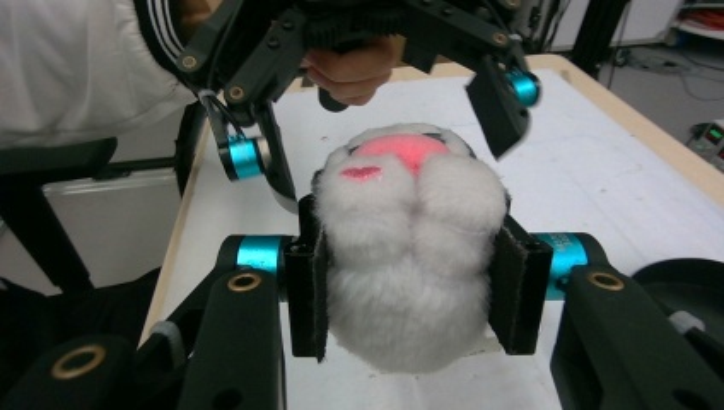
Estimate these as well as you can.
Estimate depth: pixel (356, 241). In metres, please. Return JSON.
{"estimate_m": 0.084}

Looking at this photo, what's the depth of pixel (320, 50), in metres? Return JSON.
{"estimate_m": 0.198}

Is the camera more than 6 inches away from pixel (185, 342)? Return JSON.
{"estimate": false}

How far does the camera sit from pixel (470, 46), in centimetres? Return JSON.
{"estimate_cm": 16.8}

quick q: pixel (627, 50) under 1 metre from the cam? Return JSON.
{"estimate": false}

